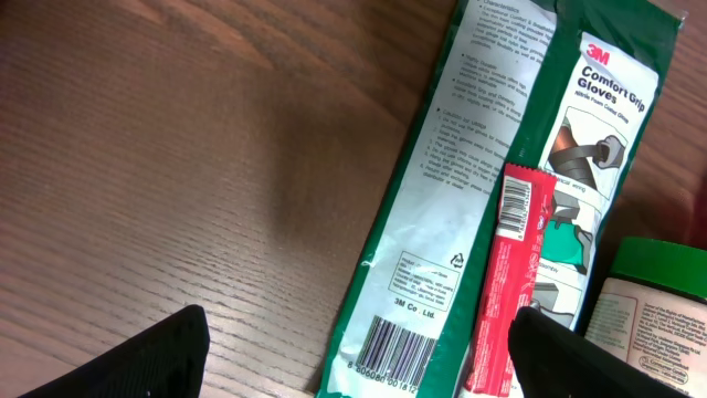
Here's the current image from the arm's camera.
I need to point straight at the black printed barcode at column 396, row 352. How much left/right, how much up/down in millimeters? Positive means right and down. [+22, +85]
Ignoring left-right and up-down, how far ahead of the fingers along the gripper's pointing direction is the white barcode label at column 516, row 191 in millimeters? 106
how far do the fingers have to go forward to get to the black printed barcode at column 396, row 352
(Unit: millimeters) 65
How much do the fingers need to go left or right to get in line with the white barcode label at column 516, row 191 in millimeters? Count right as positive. +87
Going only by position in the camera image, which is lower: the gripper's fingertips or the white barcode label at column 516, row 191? the gripper's fingertips
